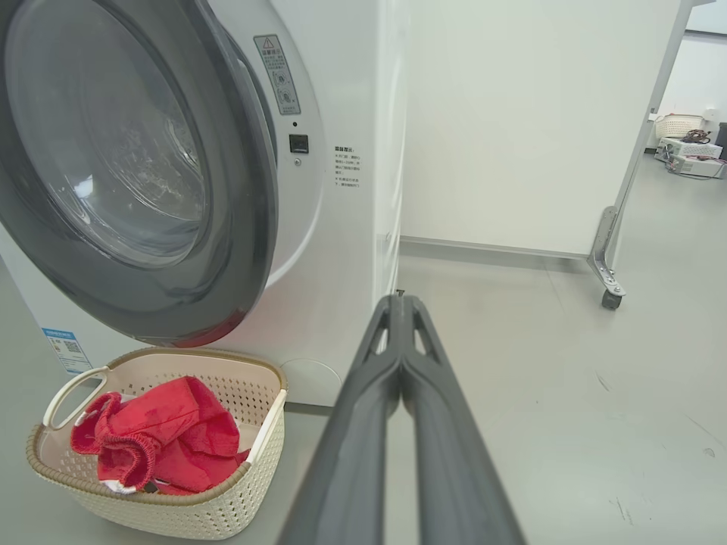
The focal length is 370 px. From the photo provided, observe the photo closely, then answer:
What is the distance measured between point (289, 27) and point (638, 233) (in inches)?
56.03

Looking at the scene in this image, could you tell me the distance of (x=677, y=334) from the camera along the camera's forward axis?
2.586 ft

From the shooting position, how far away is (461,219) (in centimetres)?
99.8

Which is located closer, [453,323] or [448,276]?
[453,323]

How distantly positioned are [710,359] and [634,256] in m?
0.48

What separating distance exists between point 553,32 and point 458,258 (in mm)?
594

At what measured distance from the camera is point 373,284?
0.46 metres

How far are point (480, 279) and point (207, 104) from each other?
84.5cm

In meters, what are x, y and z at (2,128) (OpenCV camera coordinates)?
(-0.420, -0.168, 0.435)

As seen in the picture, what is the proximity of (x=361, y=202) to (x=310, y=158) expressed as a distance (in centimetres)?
7.2

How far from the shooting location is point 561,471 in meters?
0.52

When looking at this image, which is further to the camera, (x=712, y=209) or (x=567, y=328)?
(x=712, y=209)

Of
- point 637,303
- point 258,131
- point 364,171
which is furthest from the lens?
point 637,303

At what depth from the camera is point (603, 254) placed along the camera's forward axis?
3.137 ft

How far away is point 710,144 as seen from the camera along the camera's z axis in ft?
7.08

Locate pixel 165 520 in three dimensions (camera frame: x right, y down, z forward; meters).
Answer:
(-0.208, 0.260, 0.394)

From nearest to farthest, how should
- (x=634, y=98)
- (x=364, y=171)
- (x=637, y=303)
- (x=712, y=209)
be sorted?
(x=364, y=171) < (x=634, y=98) < (x=637, y=303) < (x=712, y=209)

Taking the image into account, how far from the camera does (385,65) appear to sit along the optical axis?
358 millimetres

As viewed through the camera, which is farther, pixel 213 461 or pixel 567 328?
pixel 567 328

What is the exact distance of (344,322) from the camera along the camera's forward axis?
499 mm

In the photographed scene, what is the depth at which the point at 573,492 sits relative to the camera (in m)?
0.49

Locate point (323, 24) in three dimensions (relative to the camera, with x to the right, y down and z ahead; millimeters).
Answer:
(-35, -220, 328)

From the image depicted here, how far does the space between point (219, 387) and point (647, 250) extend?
51.61 inches
